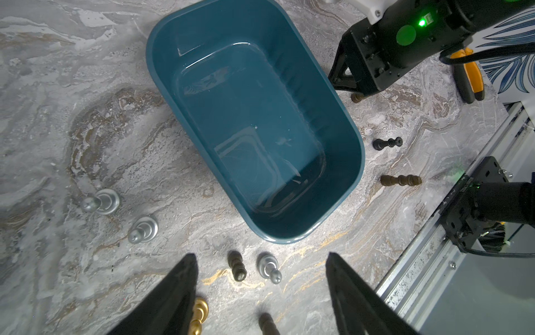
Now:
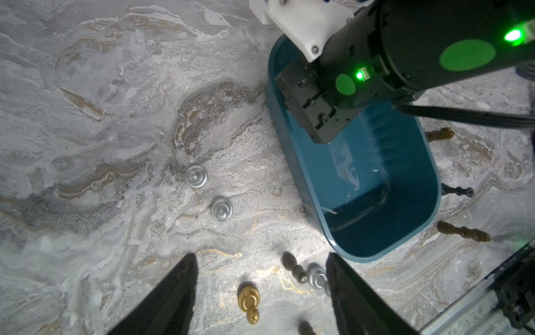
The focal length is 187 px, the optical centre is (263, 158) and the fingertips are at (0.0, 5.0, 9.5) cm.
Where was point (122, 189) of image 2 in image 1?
[14, 241]
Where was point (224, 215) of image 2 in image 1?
[143, 235]
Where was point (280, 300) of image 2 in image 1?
[233, 301]
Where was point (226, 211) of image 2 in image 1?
[149, 229]
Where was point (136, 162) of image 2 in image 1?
[27, 204]
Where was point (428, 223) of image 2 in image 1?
[361, 182]
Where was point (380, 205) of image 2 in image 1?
[320, 175]
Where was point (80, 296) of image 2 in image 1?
out of view
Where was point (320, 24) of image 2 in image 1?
out of view
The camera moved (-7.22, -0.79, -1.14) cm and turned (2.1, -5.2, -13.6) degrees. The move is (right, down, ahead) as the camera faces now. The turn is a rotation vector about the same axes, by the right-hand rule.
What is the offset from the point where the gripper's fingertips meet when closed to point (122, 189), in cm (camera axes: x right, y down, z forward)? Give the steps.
Same point in image 1: (14, 241)
Lens distortion: small
Corrected for the turn = (14, 241) rotated by (-2.1, 5.2, 13.6) degrees = (42, 186)
Disparity in x = 42 - 122 = -80 px
Pixels from centre = 42 - 263 = -221 px
Depth = (focal length · move right - pixels from centre · move ahead) / disparity = (187 · (-7.22) - (-221) · (-1.14)) / (-80) = (-1350.14 - 251.94) / (-80) = -1602.08 / (-80) = 20.0 cm
Right of the camera = (x - centre x) · depth / focal length = (122 - 263) · 20.0 / 187 = -15.1 cm
Down from the camera = (y - centre y) · depth / focal length = (189 - 158) · 20.0 / 187 = 3.3 cm
Offset = (right, down, depth) - fingertips = (-15.1, 3.3, 20.0) - (0.0, 5.0, 9.5) = (-15.1, -1.7, 10.5) cm
Between the fingers? no
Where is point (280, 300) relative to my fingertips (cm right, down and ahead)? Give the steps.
Same point in image 1: (233, 301)
Lens distortion: small
Corrected for the turn = (233, 301) rotated by (-2.1, 5.2, 13.6) degrees = (216, 300)
Disparity in x = 216 - 280 = -64 px
Pixels from centre = 216 - 263 = -47 px
Depth = (focal length · move right - pixels from centre · move ahead) / disparity = (187 · (-7.22) - (-47) · (-1.14)) / (-64) = (-1350.14 - 53.58) / (-64) = -1403.72 / (-64) = 21.9 cm
Right of the camera ≈ 2.0 cm
Down from the camera ≈ 15.6 cm
Offset = (right, down, depth) - fingertips = (2.0, 15.6, 21.9) - (0.0, 5.0, 9.5) = (2.0, 10.6, 12.4) cm
Between the fingers? no
